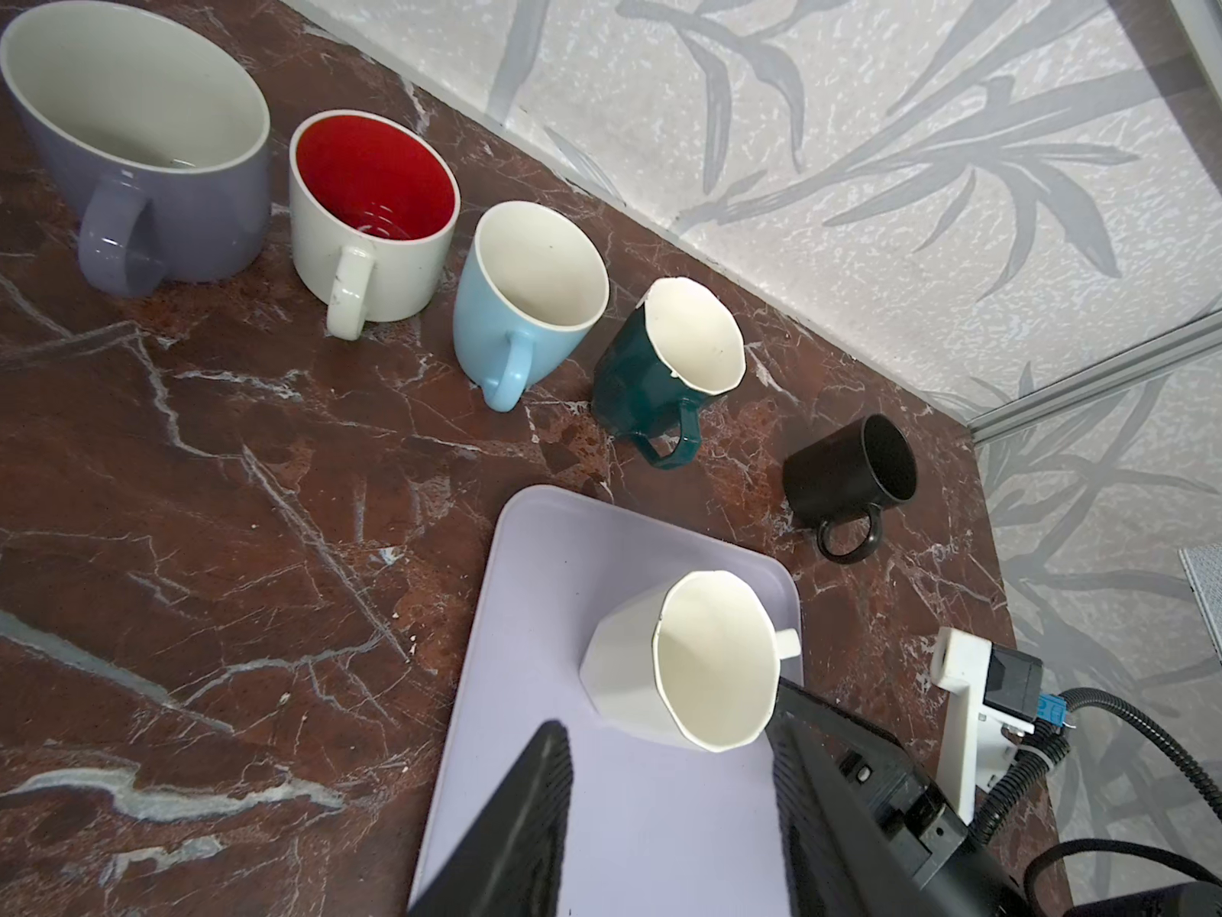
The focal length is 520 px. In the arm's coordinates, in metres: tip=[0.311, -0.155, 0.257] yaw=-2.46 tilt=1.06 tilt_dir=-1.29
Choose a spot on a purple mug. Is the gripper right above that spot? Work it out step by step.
Purple mug: at (171, 215)
Going straight down, the gripper lands at: (405, 744)
Offset right in the image ≈ -0.156 m
Offset up in the image ≈ 0.211 m
Image right, in the arm's axes = (cos(yaw), sin(yaw)) = (cos(-2.46), sin(-2.46)) = (-0.777, -0.630)
Image up, in the arm's axes = (-sin(yaw), cos(yaw)) = (0.630, -0.777)
Move = offset right × image right + offset up × image up = -0.156 × (-0.777, -0.630) + 0.211 × (0.630, -0.777) = (0.254, -0.066) m
Target = tip + move = (0.311, -0.155) + (0.254, -0.066) = (0.565, -0.221) m
Length of the move = √(0.254² + (-0.066)²) = 0.262 m
Lined up (within 0.02 m)? 0.262 ≥ 0.02, so no
